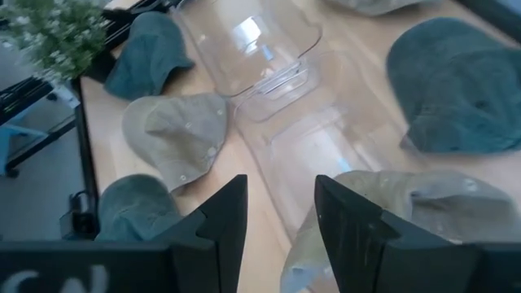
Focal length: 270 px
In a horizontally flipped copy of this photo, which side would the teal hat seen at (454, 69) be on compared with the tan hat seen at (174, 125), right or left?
Left
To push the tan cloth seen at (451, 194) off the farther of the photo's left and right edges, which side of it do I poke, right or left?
Right
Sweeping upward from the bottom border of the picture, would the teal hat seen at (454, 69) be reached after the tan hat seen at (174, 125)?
Yes
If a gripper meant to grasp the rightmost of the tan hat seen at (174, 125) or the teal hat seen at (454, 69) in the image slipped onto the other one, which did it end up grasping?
The tan hat
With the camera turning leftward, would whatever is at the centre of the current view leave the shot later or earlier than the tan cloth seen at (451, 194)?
Later
